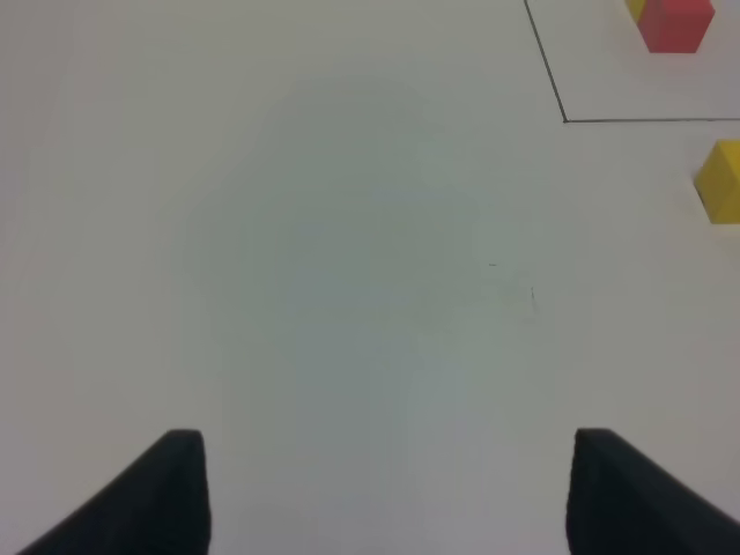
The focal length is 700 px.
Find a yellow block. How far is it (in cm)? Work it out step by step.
Position in the image: (719, 180)
Opposite edges: (716, 141), (716, 223)
Apparent size = 223 − 141 = 82 px
Physical size ≈ 5.3 cm
Distance = focal length × physical size ÷ apparent size = 700 × 5.3 ÷ 82 = 45.2 cm
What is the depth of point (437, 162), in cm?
48.3
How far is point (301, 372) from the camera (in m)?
0.384
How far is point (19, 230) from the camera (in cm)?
43.5
